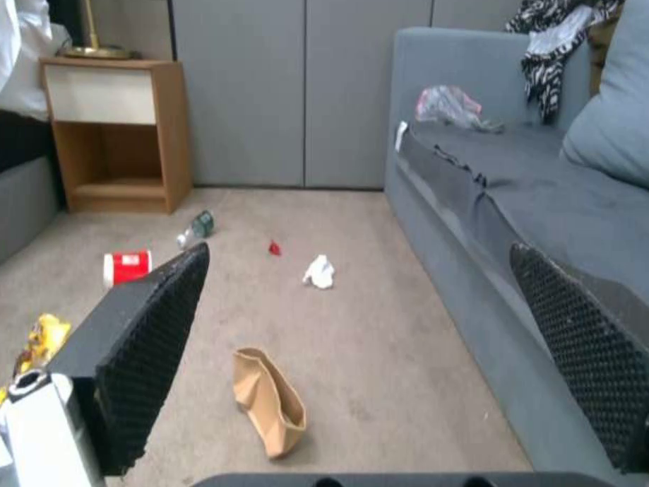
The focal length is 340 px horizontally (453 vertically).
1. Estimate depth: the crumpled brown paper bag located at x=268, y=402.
About 58.2 cm.
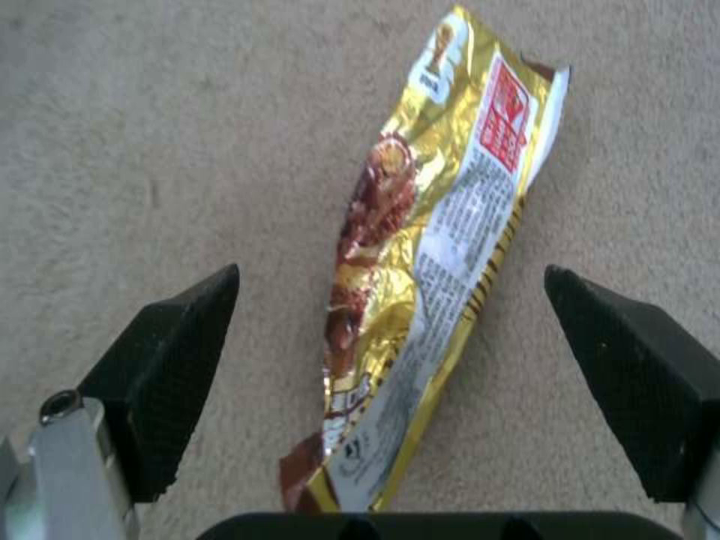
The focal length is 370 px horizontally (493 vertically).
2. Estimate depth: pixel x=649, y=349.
About 7.9 cm.
